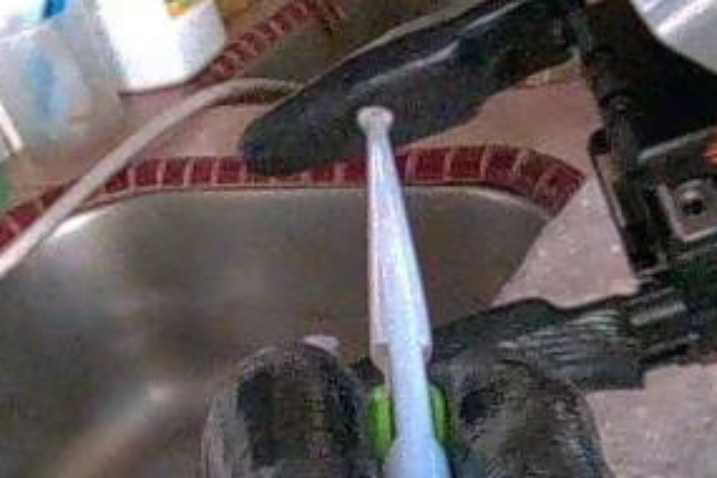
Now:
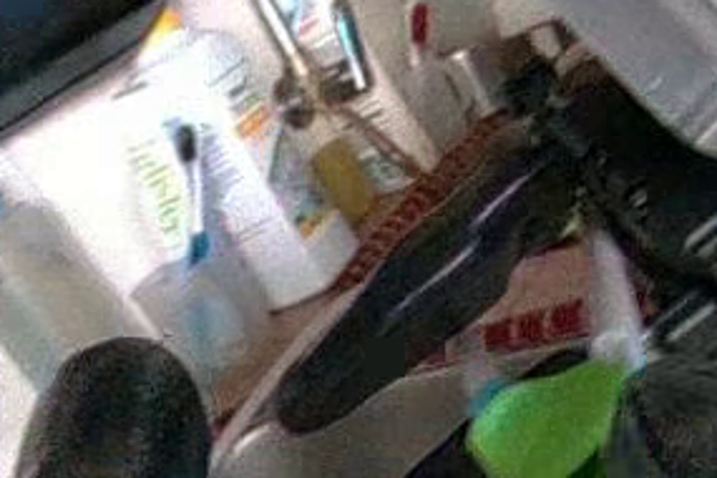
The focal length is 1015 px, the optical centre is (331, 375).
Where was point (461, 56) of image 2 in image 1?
out of view
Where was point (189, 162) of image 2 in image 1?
out of view
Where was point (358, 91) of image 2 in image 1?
out of view
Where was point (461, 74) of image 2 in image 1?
out of view
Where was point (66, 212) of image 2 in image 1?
out of view
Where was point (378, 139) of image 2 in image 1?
out of view
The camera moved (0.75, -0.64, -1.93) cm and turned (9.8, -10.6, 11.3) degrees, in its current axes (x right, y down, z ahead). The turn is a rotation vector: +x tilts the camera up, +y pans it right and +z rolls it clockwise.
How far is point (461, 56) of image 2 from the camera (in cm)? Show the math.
In image 1: out of view, so can't triangulate
Depth by eye ≈ 88.0 cm
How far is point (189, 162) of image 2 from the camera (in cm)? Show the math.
In image 1: out of view, so can't triangulate
Depth by eye ≈ 63.6 cm
